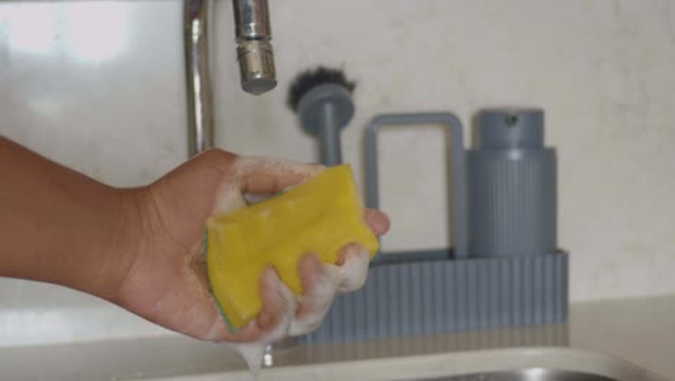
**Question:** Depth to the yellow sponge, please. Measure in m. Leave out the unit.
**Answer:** 0.687

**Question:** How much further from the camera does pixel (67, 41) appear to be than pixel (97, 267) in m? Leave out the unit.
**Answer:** 0.168

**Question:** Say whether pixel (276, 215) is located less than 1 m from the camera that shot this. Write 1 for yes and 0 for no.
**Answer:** 1

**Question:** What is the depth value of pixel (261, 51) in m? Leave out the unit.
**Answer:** 0.691

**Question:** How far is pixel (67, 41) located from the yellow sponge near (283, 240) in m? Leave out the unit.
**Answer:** 0.273

